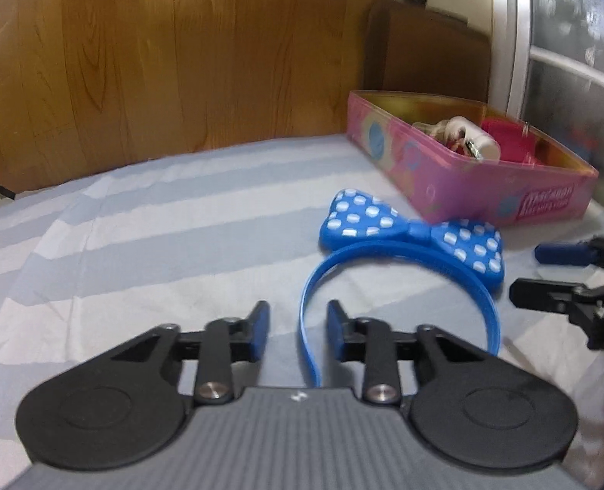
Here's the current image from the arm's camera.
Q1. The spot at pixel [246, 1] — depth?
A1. 0.290 m

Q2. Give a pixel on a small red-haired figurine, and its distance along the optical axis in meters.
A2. I can't tell, because I don't see any small red-haired figurine.

